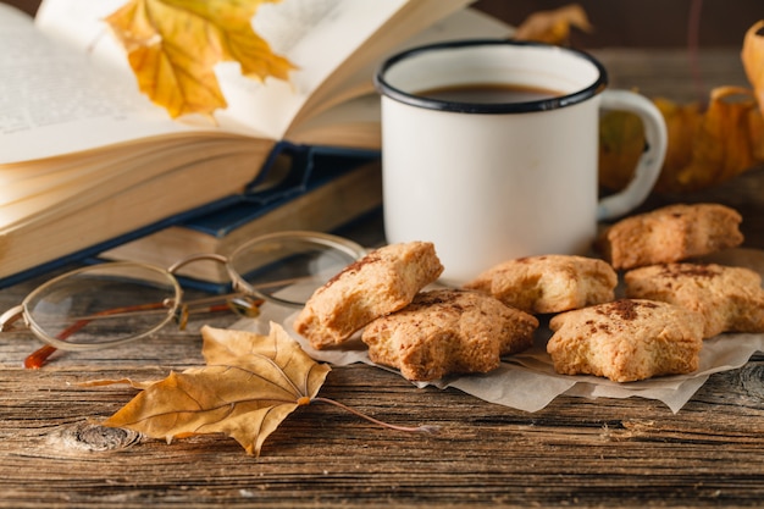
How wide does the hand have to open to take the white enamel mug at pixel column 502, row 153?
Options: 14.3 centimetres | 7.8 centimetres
7.8 centimetres
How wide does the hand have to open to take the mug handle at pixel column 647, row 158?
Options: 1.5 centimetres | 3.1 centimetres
3.1 centimetres
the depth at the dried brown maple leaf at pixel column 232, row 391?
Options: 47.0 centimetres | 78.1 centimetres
47.0 centimetres
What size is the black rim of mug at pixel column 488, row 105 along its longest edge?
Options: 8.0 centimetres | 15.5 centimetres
8.0 centimetres
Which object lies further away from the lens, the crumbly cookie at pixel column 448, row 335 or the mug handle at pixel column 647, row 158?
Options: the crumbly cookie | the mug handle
the mug handle
